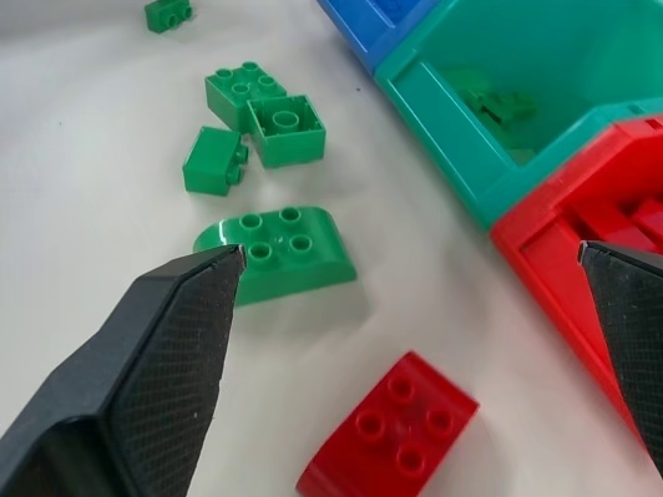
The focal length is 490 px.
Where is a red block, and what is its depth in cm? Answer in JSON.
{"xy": [388, 440], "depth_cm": 14.9}
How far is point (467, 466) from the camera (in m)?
0.164
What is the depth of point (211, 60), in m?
0.305
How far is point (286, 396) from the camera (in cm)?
17.1
